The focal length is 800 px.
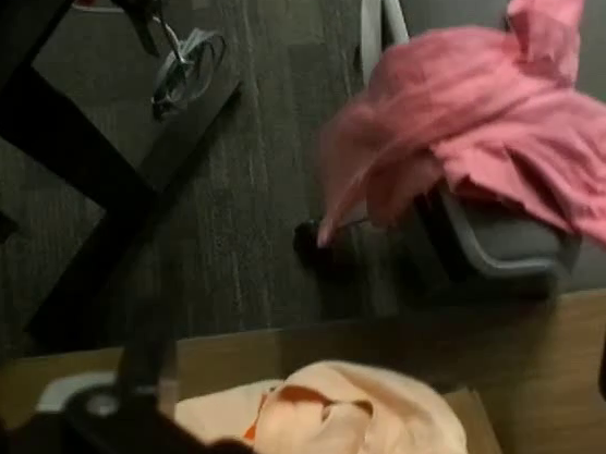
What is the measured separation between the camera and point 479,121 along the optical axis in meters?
0.46

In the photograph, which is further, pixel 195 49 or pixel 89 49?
pixel 89 49

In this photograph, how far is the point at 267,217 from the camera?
1549 mm

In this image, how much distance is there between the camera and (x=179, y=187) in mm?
1551

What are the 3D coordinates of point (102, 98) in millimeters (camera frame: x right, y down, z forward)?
(-400, -257, 1569)

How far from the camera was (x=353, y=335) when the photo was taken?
0.80 meters

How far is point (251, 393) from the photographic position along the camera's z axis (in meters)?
0.56

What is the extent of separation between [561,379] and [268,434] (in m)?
0.41

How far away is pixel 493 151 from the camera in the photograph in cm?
45.5

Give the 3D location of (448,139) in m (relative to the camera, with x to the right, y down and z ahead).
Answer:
(0.082, -0.049, 0.459)

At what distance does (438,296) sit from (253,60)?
2.486 feet

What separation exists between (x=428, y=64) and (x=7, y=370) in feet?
1.78

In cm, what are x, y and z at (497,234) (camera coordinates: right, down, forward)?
(11.1, 0.4, 46.8)

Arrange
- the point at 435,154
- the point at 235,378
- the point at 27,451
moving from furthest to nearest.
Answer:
the point at 235,378, the point at 435,154, the point at 27,451

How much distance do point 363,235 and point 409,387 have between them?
3.360 ft

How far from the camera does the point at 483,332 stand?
80.5cm

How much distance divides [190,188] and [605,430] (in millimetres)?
951

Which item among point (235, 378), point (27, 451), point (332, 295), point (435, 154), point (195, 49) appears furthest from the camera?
point (332, 295)

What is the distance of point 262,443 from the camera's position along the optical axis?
19.60 inches

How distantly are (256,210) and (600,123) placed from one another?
108.7cm

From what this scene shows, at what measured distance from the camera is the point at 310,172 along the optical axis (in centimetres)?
156.4

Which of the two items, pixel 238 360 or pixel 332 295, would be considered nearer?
pixel 238 360

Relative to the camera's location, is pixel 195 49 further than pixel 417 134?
Yes
